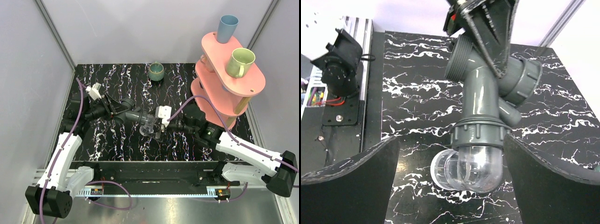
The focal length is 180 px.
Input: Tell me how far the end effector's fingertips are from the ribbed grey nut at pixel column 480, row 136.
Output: Approx. 0.04 m
